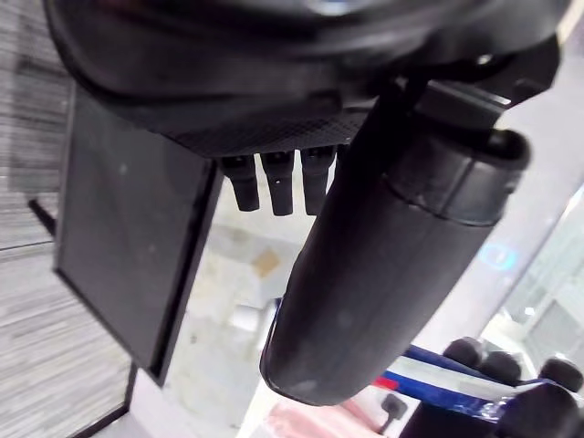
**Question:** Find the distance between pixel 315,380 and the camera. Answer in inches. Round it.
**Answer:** 3 in

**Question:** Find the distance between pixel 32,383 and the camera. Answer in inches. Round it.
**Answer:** 38 in

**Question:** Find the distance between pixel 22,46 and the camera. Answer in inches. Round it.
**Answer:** 22 in

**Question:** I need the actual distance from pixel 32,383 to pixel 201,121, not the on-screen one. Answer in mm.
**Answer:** 1440 mm

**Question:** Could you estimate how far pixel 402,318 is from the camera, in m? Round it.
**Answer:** 0.06 m

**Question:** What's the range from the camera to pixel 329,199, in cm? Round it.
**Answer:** 6 cm

